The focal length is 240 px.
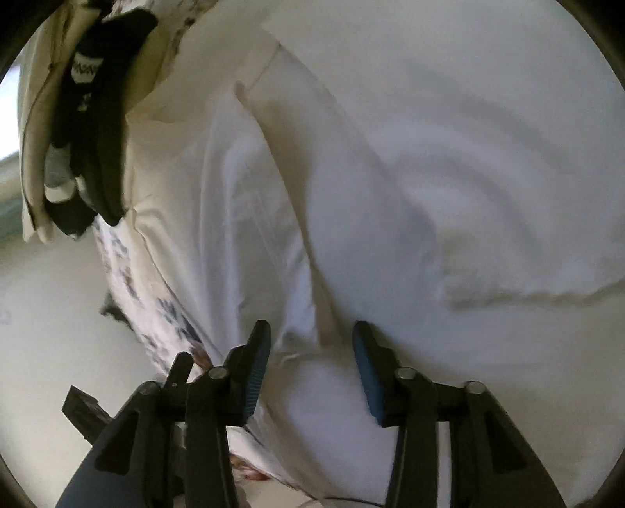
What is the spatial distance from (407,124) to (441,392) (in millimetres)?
95

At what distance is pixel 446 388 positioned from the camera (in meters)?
0.069

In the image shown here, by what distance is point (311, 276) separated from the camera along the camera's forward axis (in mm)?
109

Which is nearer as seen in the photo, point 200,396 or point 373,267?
point 200,396

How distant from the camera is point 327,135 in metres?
0.086

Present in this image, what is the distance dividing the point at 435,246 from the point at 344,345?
66 millimetres

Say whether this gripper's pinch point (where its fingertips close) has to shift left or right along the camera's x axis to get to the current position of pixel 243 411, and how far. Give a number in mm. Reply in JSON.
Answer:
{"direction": "left", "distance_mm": 22}

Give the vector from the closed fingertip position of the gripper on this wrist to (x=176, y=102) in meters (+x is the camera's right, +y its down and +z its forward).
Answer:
(-0.103, -0.162, 0.001)

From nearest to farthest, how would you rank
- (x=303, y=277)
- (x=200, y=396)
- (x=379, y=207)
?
(x=200, y=396) → (x=379, y=207) → (x=303, y=277)

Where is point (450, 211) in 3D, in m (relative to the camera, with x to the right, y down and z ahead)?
(0.047, -0.018, 0.068)

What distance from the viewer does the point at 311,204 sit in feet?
0.328

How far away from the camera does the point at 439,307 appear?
0.270 ft

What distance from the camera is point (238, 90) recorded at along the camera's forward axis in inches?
3.93

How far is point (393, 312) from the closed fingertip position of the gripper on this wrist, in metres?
0.052

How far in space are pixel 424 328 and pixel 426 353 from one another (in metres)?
0.013

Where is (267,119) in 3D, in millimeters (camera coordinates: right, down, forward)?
(-20, -70, 98)

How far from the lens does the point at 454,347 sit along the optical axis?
0.083 meters

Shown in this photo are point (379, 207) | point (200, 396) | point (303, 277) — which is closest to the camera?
point (200, 396)

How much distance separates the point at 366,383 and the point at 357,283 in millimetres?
42

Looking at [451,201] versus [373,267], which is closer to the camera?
[451,201]

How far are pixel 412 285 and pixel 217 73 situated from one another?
161mm

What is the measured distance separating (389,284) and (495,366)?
63 mm

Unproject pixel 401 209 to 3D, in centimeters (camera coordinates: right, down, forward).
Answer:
(3.3, -2.0, 7.9)

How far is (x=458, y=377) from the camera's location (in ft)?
0.275

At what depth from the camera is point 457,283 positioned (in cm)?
7.5
